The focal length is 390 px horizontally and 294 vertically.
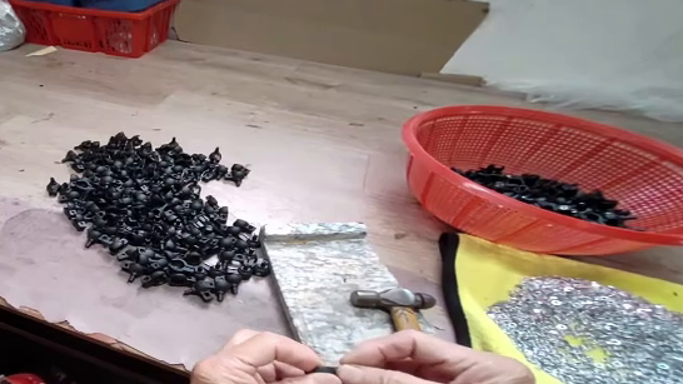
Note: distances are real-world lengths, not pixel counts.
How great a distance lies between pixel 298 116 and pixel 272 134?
0.103m

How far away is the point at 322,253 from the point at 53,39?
86.6 centimetres

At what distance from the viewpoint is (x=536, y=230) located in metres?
0.469

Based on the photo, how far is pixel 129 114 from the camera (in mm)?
602

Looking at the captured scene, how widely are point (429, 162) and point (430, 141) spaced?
0.155 m

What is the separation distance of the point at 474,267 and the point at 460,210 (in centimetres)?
7.7

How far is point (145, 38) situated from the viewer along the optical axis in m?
0.823

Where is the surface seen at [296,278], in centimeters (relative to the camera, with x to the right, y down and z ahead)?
(-3.5, 10.3, 37.4)

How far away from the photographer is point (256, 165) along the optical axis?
1.814 ft

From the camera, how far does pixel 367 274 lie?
1.347ft

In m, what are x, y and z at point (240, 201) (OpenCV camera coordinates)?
(-0.109, 0.011, 0.471)

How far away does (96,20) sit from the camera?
74.9 cm

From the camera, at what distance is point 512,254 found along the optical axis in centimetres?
51.3

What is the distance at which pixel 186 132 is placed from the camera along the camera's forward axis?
586 mm

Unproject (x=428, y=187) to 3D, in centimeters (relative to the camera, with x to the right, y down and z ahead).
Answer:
(8.2, -0.3, 50.9)

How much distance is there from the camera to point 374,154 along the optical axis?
68.4 cm

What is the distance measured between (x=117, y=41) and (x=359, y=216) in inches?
27.94
